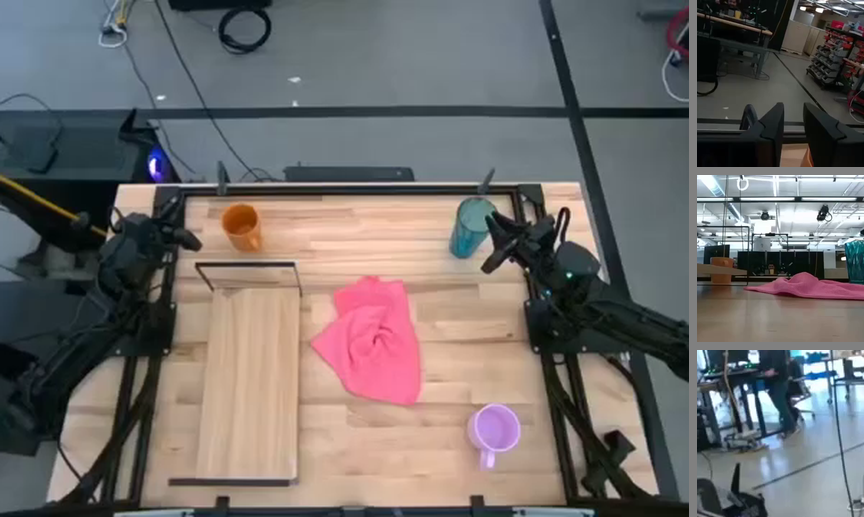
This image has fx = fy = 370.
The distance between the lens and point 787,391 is 4.3 m.
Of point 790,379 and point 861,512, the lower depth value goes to point 861,512.
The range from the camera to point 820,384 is 5.7 m.
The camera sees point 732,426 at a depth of 4.7 m.
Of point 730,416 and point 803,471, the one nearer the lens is point 803,471.
